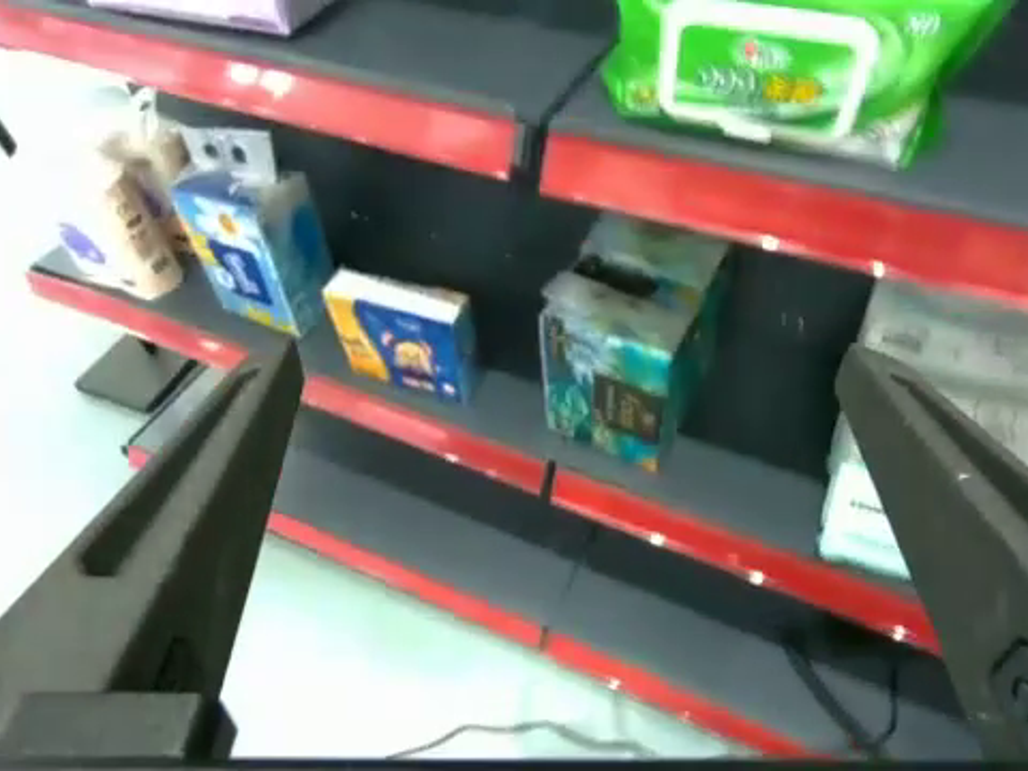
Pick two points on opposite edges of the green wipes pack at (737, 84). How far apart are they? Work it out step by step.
Actual size ≈ 19.2 cm
Opposite edges: (605, 84), (945, 84)
Apparent size = 945 - 605 = 340 px
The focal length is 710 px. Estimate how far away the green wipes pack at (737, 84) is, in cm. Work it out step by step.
Distance from the camera = focal length · actual size / apparent size = 710 · 19.2 / 340 = 40.1 cm
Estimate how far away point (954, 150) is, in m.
0.430
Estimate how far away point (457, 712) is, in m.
1.035
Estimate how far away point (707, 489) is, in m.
0.735
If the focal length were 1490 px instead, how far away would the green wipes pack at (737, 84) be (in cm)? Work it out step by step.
Distance from the camera = focal length · actual size / apparent size = 1490 · 19.2 / 340 = 84.1 cm
